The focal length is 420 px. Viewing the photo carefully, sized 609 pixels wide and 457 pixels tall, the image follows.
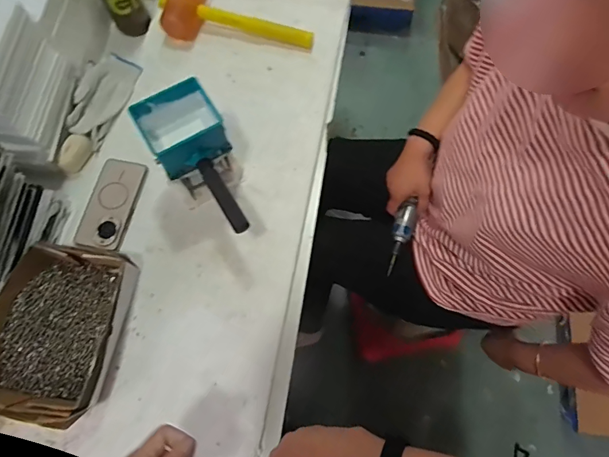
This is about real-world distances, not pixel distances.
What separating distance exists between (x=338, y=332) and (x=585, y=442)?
0.902m

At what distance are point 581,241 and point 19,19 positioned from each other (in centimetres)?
85.4

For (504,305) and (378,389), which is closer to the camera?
(504,305)

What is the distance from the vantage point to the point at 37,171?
760 millimetres

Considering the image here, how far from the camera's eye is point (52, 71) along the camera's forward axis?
2.507 ft

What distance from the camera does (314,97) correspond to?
32.76 inches

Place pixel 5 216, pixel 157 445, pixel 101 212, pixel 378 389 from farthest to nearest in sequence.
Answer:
pixel 378 389 > pixel 101 212 > pixel 5 216 > pixel 157 445

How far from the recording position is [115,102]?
0.850 metres

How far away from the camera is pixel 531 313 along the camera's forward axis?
68.1 centimetres

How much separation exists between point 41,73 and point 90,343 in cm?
46.2

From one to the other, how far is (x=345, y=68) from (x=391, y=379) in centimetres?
133.1

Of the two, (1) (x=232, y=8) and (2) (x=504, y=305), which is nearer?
(2) (x=504, y=305)

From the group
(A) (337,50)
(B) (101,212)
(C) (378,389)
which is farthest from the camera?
(C) (378,389)

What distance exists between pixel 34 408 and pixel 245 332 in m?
0.301

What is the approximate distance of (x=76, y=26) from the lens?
818 millimetres

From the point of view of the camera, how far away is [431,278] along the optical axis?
2.464 ft

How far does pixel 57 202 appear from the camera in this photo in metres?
0.773

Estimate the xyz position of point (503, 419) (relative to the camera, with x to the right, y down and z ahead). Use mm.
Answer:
(698, 672, 1438)

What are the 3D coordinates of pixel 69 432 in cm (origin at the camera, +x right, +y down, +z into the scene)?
(-34.9, 30.5, 65.1)

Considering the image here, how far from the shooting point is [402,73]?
6.282 feet

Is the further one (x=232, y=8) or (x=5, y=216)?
(x=232, y=8)

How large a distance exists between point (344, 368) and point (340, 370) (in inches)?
0.72

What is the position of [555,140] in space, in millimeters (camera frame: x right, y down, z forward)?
(293, -103, 474)
